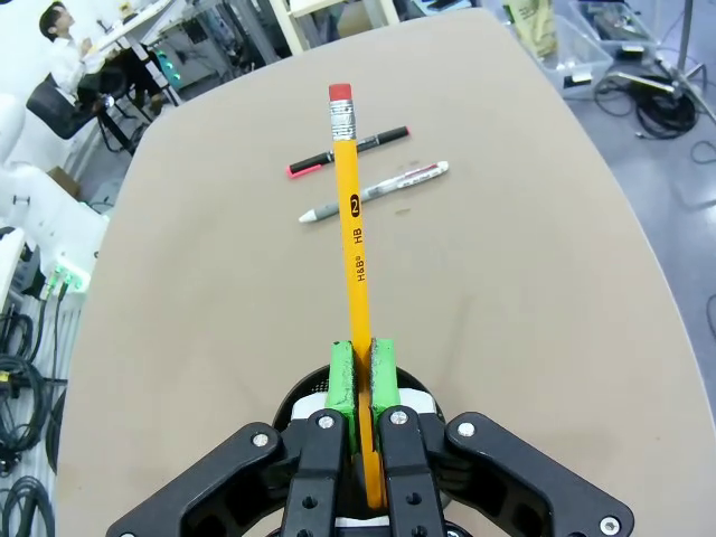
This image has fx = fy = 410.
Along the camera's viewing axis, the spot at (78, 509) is 29 centimetres out.
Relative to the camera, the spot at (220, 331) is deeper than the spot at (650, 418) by 14 centimetres.
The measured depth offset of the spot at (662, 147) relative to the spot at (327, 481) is 119 centimetres.
